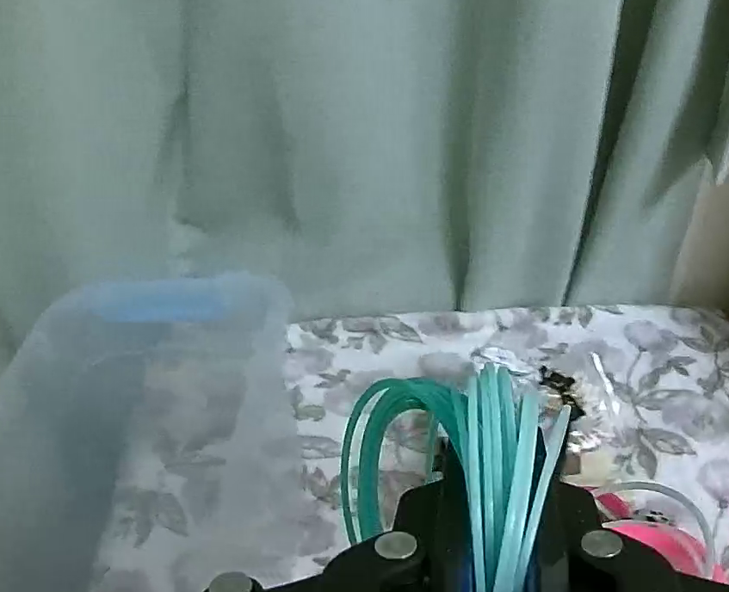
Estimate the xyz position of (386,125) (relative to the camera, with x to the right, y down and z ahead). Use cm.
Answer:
(1.4, -13.6, 41.2)

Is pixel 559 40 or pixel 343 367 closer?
pixel 559 40

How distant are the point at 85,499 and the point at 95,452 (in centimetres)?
4.9

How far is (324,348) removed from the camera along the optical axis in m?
0.527

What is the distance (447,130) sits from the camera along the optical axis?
421 mm

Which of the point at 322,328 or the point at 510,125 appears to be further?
the point at 322,328

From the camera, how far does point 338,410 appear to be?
1.517 feet

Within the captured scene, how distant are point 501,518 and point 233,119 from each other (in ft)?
1.254

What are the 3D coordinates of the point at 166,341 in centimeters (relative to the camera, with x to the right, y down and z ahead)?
(-18.6, 4.0, 47.0)

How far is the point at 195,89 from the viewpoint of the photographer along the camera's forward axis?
1.274ft

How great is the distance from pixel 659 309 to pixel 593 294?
0.086 m

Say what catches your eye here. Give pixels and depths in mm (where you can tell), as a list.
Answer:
- flowered cloth (662,351): 479 mm
- clear plastic container (86,455)
- green curtain (274,16): 347 mm

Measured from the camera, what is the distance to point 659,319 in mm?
520

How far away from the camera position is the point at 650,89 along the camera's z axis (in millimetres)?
378

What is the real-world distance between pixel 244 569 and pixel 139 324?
8.95 inches

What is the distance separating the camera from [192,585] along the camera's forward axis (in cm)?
33.4

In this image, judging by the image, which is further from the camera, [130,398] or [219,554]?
[130,398]

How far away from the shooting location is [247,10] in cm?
34.3
